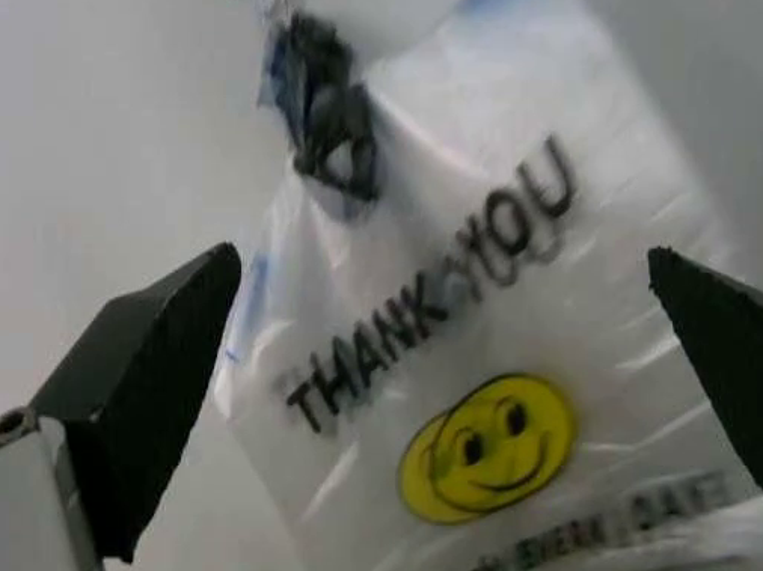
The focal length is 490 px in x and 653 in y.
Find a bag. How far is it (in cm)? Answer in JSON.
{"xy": [457, 390], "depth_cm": 32.5}
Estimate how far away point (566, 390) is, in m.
0.279
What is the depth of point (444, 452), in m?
0.334
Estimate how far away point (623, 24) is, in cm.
30.4
